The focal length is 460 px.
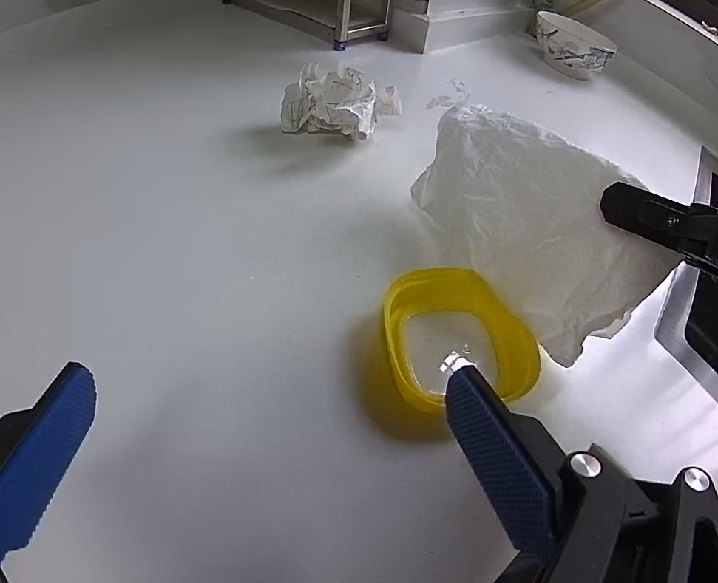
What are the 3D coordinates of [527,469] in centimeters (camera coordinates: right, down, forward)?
(3.3, 3.4, 7.9)

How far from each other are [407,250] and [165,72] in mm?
275

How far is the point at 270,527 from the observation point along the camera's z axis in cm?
14.8

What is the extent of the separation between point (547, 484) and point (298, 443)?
0.381 ft

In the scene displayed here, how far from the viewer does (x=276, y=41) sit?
41.3cm

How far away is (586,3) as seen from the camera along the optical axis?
19.86 inches

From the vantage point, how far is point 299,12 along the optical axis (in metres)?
0.420

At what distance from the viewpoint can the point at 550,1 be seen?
1.716ft

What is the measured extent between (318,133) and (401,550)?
0.867 feet

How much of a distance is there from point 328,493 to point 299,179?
184mm

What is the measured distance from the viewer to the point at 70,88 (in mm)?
309

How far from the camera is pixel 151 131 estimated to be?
28.1 centimetres

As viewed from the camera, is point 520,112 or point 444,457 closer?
point 444,457

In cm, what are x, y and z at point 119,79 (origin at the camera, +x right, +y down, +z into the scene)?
(-20.6, -18.6, 32.5)

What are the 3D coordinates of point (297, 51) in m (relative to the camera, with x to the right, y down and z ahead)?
(-0.054, -0.236, 0.399)

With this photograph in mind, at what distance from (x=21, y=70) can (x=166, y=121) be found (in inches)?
8.78

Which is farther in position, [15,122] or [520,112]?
[520,112]

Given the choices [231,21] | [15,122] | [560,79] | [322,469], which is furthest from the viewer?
[560,79]

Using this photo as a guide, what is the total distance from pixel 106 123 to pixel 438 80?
0.997 ft

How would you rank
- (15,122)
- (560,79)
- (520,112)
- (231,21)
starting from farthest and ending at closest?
(560,79) > (231,21) > (520,112) > (15,122)

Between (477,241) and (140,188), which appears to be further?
(140,188)

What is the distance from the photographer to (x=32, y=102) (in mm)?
289

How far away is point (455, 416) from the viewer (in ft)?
0.376
